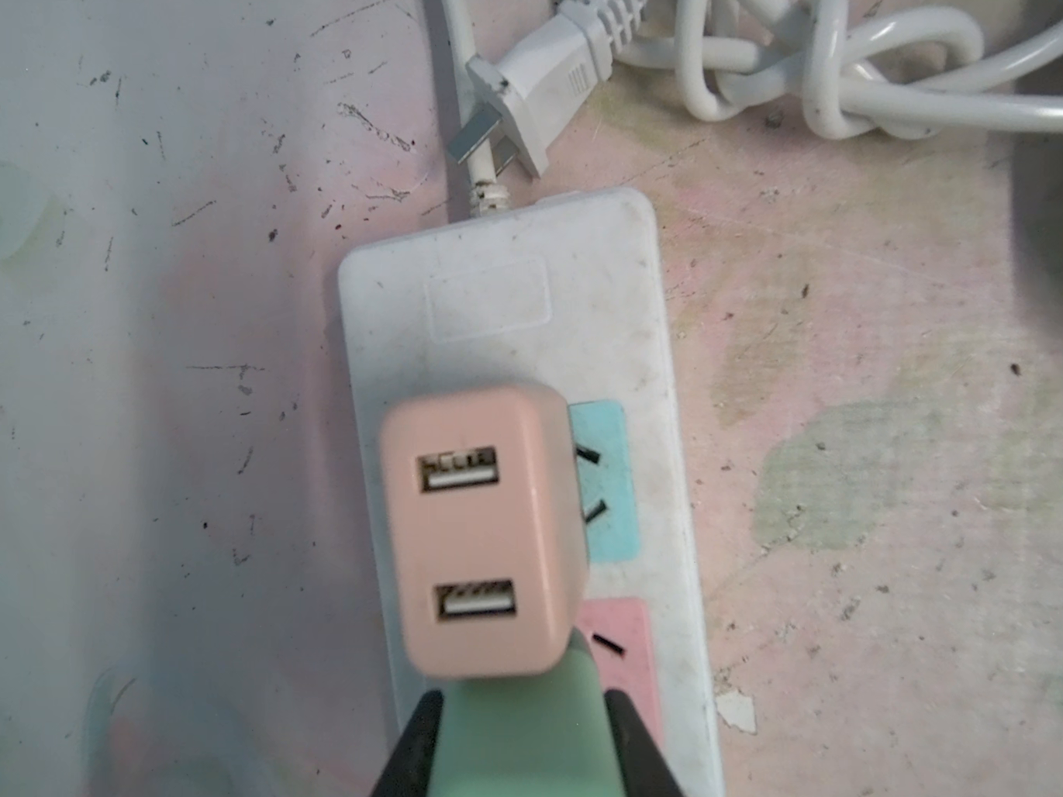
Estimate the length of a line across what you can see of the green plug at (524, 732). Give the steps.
Real span ~ 2.5 cm
Opposite edges: (438, 732), (611, 732)
Span in the image = 611 - 438 = 173 px
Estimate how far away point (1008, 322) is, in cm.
12.5
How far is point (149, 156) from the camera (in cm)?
17.4
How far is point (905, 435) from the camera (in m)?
0.13
